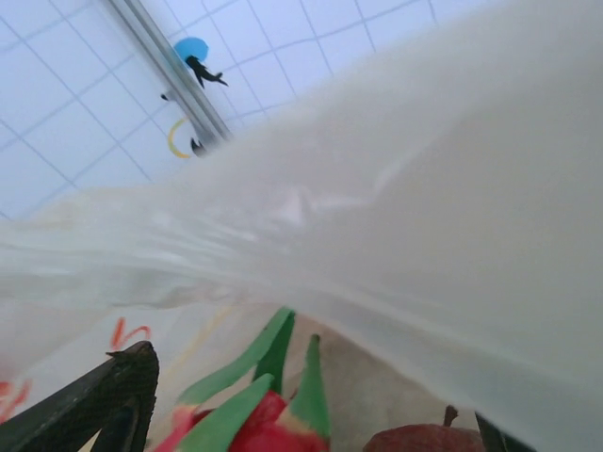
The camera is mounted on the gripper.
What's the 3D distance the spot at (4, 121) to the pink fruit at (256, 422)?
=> about 50.5 cm
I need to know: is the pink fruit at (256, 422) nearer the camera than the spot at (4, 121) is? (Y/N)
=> Y
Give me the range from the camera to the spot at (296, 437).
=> about 15.6 cm
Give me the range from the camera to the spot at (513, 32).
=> about 37.2 cm
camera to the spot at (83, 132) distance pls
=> about 52.0 cm
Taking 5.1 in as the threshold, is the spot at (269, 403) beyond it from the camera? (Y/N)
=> Y
